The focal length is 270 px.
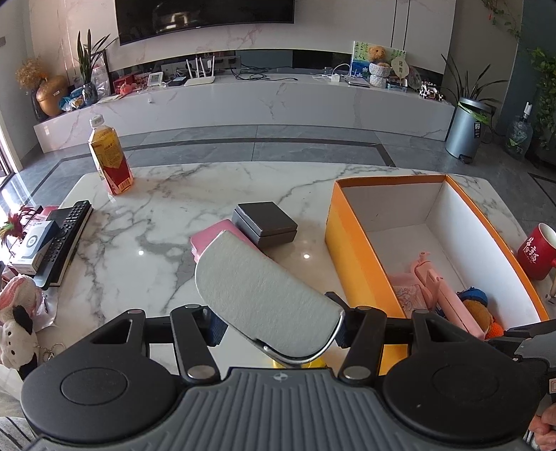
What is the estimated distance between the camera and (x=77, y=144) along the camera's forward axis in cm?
161.4

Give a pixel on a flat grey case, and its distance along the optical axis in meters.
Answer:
(262, 297), 0.103 meters

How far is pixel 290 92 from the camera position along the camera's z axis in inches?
58.07

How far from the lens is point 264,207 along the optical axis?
40.7 centimetres

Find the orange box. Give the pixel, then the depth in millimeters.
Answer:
[386,182], 356 millimeters

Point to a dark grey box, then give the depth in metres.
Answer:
(265,221), 0.374 metres

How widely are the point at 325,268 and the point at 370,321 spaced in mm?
293

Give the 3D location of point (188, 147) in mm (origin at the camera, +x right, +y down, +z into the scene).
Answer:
(-519, -455, 1436)

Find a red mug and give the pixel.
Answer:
[537,249]

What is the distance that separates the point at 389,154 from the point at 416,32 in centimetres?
98.7

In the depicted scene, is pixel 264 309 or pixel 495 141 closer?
pixel 264 309

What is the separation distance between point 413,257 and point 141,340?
0.412m

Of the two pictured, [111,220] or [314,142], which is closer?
[111,220]

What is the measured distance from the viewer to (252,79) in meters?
1.468

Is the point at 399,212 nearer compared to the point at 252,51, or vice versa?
the point at 399,212

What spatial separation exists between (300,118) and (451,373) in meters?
1.706

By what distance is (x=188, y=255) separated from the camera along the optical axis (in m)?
0.390

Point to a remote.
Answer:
[64,232]

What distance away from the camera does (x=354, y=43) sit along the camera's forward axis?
140.6 cm

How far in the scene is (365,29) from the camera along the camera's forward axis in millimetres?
1325

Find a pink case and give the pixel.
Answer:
(207, 240)

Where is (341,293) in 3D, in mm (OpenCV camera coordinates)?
(87, 92, 348)

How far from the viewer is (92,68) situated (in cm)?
135.2
